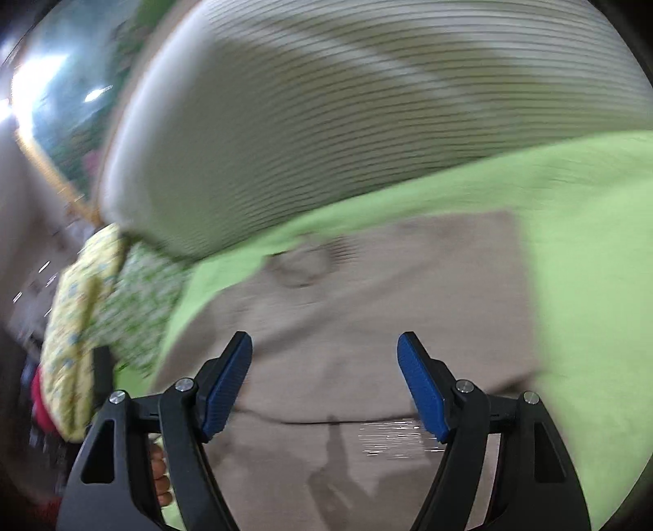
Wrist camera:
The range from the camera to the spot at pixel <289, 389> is 24.9 cm.
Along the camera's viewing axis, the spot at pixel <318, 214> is 32.2 cm out.
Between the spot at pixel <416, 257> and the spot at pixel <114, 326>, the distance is 67.4 cm.
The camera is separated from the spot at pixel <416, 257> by 23.9 cm.
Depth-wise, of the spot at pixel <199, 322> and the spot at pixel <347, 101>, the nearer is the spot at pixel <347, 101>.
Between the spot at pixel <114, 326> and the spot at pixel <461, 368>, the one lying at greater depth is the spot at pixel <114, 326>.
